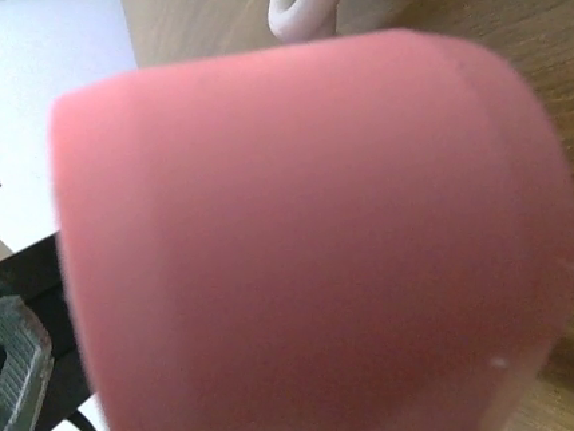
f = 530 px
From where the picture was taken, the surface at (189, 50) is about 12.5 inches away.
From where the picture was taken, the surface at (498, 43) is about 3.4 inches away.
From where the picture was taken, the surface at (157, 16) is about 15.7 inches away.
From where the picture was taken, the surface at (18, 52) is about 25.6 inches away.
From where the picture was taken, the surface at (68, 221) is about 1.8 inches away.
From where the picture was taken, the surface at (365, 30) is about 4.9 inches away.
